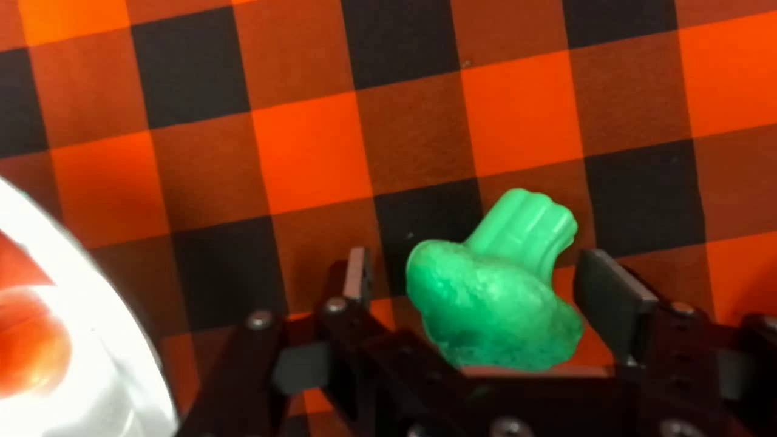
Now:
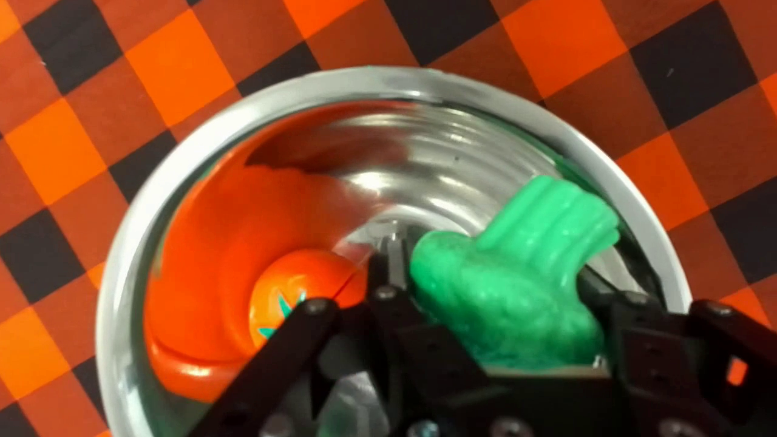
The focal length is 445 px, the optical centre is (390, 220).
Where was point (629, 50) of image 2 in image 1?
[373, 197]
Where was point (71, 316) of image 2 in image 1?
out of view
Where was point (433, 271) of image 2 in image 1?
moved
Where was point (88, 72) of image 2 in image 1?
out of view
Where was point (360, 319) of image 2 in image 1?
on the gripper
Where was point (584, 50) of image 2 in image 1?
[329, 176]
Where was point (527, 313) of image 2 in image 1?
moved
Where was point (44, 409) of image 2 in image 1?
out of view
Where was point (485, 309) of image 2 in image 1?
moved
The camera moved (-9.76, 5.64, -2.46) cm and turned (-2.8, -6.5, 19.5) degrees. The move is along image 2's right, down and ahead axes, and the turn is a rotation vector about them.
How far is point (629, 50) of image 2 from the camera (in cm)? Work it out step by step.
Same point in image 1: (373, 197)
Lens distortion: small
With the camera's turn undone = (373, 197) rotated by (2.8, 6.5, -19.5) degrees = (412, 174)
Parallax in x = 412 − 629 = -217 px
Pixels from centre = 412 − 390 = 22 px
Depth = (focal length × move right − pixels from centre × move ahead) ÷ parallax = (445 × (-9.76) − 22 × (-2.46)) ÷ (-217) = (-4343.2 − (-54.12)) ÷ (-217) = -4289.08 ÷ (-217) = 19.8 cm
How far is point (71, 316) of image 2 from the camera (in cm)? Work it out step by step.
Same point in image 1: out of view, so can't triangulate
Depth ≈ 24.8 cm
